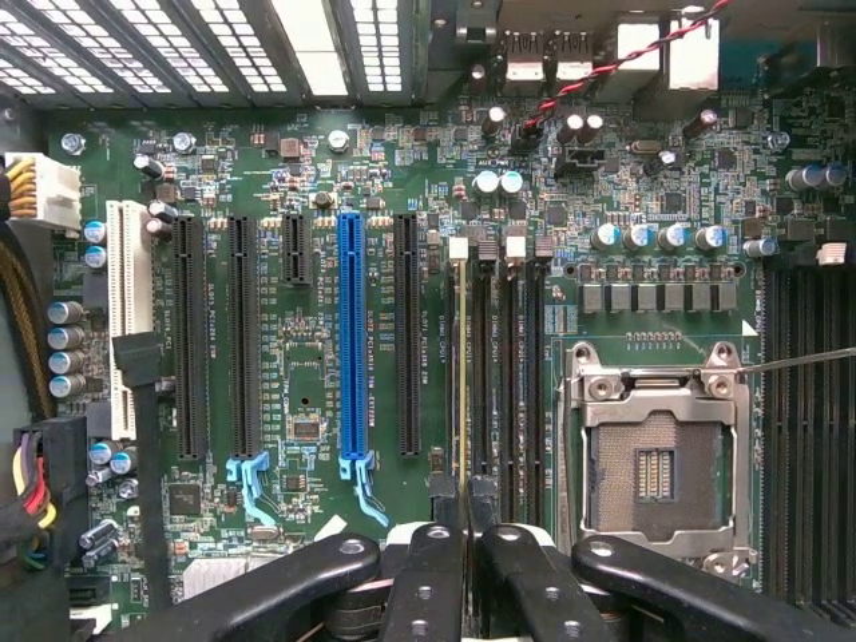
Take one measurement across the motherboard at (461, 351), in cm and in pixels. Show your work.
Actual size ≈ 26.8 cm
Endpoints: (63, 370), (762, 337)
Apparent size = √((762 - 63)² + (370 - 337)²) = 700 px
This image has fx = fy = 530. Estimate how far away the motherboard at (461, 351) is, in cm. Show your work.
Depth = focal length × actual size / apparent size = 530 × 26.8 / 700 = 20.3 cm
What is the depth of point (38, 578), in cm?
16.9
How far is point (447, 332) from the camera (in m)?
0.202
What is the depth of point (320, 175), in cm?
20.1
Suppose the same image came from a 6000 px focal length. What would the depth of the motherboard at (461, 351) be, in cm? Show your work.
Depth = focal length × actual size / apparent size = 6000 × 26.8 / 700 = 229.7 cm
